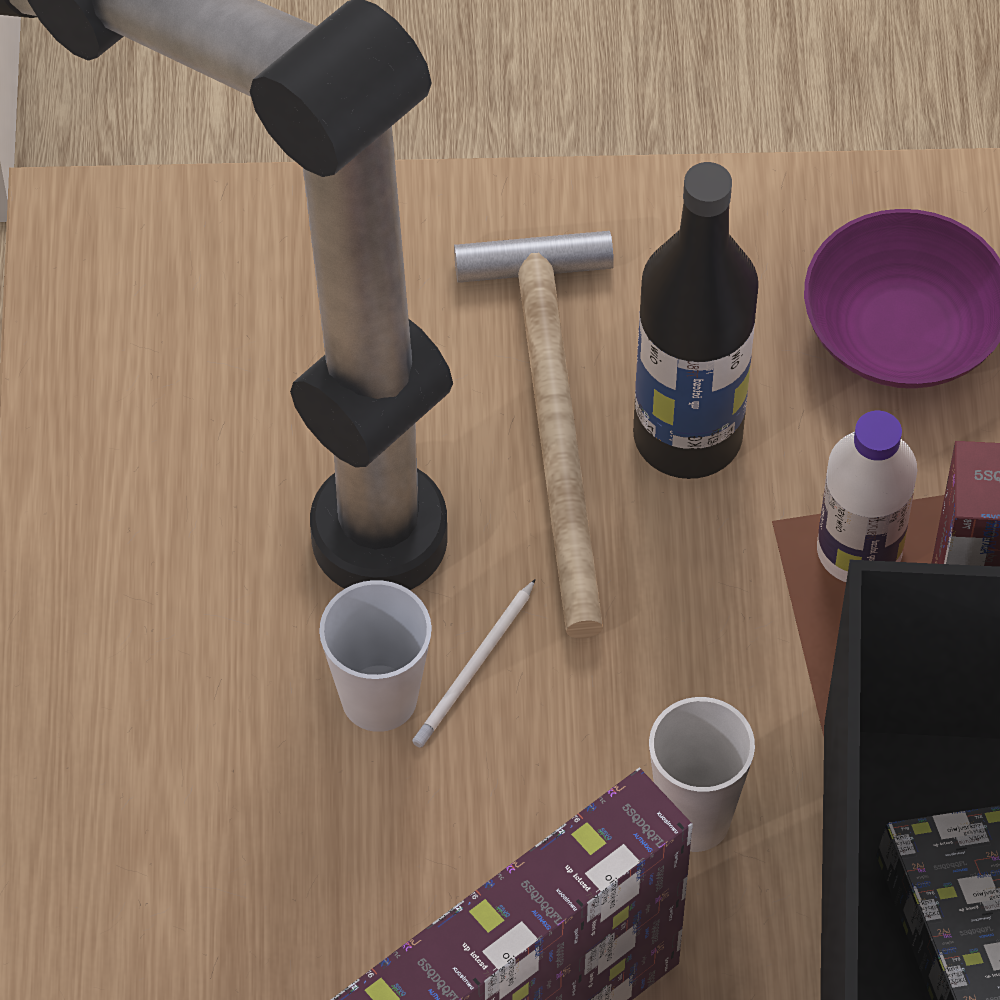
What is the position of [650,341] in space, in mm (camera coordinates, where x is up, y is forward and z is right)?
(104, 2598, 98)

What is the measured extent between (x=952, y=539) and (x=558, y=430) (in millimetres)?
321

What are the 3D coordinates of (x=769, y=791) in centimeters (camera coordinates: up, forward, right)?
(-19.1, 259.9, 17.6)

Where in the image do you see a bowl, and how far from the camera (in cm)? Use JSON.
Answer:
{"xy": [905, 298], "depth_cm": 278.8}

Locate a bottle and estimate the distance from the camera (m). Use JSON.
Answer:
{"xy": [695, 337], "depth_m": 2.563}

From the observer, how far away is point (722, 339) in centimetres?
257.0

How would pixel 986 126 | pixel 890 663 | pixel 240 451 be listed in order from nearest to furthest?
pixel 890 663 → pixel 240 451 → pixel 986 126

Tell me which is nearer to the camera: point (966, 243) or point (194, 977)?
point (194, 977)

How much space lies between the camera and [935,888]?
8.176 feet

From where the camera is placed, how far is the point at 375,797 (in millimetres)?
2597

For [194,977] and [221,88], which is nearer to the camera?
[194,977]

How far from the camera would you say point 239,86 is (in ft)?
7.622

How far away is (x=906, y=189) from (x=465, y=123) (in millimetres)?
1059

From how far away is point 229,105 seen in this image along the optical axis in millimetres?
3847

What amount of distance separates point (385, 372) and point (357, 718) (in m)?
0.265

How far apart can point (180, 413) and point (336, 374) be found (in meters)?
0.292

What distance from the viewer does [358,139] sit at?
7.343 feet

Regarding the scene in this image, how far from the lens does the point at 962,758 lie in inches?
102.64

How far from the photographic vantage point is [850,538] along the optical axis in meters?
2.626
